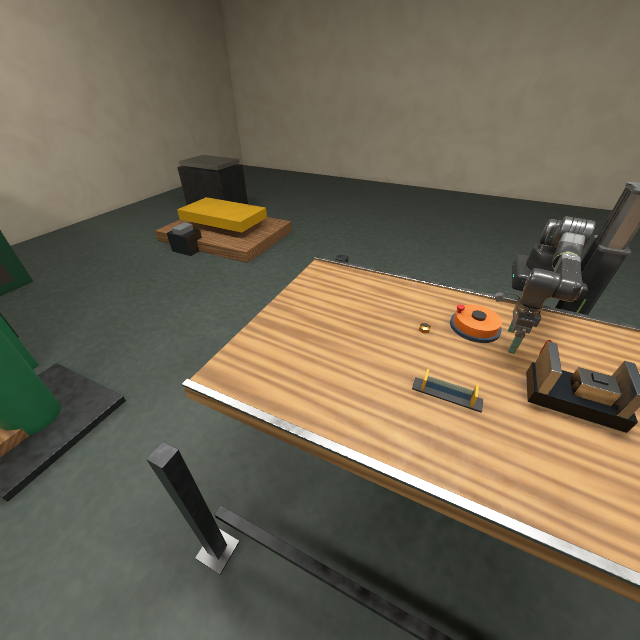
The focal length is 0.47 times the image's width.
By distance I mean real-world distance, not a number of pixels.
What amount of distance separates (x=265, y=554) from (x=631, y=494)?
1273 mm

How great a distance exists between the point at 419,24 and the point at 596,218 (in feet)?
12.06

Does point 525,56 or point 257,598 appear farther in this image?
point 525,56

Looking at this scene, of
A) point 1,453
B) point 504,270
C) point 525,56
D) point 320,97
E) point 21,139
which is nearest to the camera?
point 1,453

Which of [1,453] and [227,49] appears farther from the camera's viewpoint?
[227,49]

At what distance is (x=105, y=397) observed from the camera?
1923mm

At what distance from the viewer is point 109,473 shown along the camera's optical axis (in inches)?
63.40

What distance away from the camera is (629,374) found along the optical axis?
2.752ft

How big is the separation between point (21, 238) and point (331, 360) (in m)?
4.63

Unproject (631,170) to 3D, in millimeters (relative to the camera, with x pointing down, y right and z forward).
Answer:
(-2055, 4281, 4358)

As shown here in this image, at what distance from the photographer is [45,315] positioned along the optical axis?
2.65 m

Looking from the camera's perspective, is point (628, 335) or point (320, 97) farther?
point (320, 97)

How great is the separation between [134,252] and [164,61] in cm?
334.6

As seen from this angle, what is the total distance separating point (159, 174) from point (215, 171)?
5.837ft

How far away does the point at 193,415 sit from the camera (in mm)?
1882

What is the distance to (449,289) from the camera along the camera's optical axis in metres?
1.42

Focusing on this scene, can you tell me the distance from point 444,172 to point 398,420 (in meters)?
5.57

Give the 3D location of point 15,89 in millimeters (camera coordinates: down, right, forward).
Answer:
(-2465, -3256, 3391)

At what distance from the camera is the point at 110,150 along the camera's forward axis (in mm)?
4406

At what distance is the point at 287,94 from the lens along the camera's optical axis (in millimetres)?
5715

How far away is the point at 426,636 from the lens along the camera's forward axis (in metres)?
0.97

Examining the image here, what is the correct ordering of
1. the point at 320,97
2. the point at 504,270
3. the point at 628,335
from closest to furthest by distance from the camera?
the point at 628,335 < the point at 504,270 < the point at 320,97

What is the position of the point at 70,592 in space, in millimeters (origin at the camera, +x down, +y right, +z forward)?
(1068, -978, 1243)
